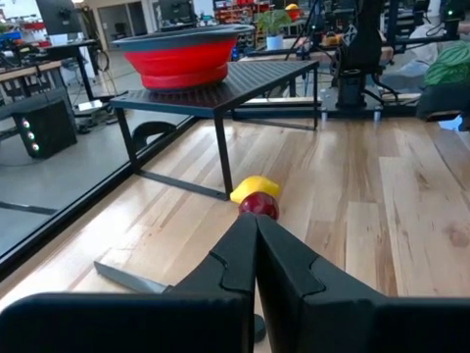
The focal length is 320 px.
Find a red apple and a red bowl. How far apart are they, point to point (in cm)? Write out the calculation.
Red apple: at (259, 204), depth ~ 37.0 cm
Red bowl: at (179, 58), depth ~ 43.6 cm
Gap across the image ~ 22.1 cm
Depth gap = 43.6 - 37.0 = 6.6 cm
Distance = sqrt(gap across the image**2 + depth gap**2) = sqrt(22.1**2 + 6.6**2) = 23.1 cm
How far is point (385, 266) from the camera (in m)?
0.311
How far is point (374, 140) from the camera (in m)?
0.593
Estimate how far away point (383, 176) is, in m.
0.471
